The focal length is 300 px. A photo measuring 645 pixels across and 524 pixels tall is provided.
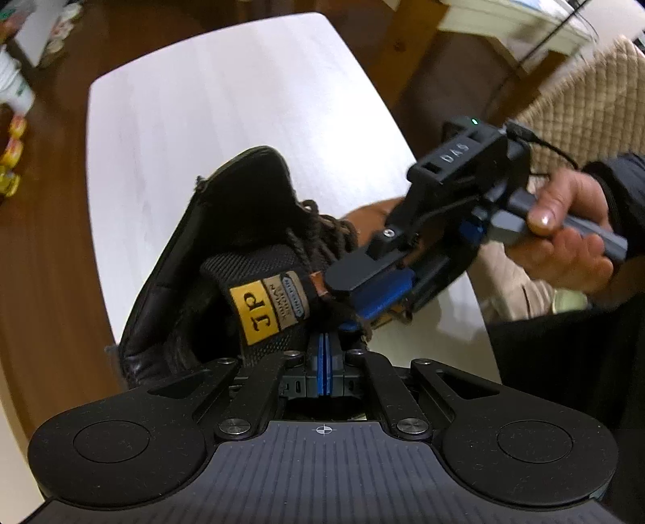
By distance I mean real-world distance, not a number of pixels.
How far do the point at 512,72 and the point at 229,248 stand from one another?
2234 millimetres

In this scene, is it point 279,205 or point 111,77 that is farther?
point 111,77

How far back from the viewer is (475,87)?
1346 mm

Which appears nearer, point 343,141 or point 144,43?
point 343,141

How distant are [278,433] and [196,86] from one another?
49.9cm

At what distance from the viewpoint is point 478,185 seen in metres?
0.174

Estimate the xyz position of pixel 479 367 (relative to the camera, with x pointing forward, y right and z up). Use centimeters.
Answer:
(34.0, 20.1, -13.0)

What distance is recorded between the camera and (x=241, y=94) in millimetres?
391

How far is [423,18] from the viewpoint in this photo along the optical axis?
508 millimetres

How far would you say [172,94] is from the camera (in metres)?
0.379

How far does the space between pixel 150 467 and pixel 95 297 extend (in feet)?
3.974

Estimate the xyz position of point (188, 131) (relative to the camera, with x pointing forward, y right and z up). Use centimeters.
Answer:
(37.3, -19.6, 19.5)

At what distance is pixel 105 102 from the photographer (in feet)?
1.189

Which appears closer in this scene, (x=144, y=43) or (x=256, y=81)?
(x=256, y=81)

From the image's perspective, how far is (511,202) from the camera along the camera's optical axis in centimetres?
18.7

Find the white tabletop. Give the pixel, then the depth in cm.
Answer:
[226, 105], 38.6 cm

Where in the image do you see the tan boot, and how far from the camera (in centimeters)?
[226,258], 14.8 centimeters

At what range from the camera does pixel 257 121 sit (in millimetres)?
387

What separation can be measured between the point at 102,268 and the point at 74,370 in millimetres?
963
